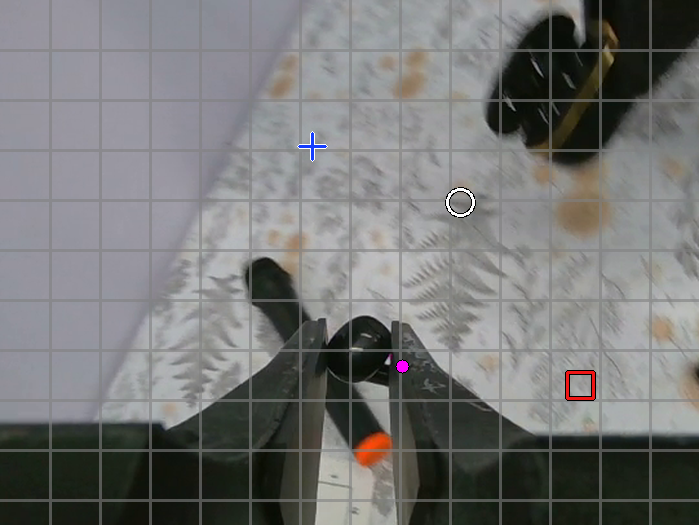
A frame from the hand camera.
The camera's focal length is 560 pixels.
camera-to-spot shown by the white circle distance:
540mm
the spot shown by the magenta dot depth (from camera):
108mm
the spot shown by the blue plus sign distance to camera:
679mm
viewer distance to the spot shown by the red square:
419mm
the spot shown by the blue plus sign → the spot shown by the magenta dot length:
596mm
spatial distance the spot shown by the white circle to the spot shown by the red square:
207mm
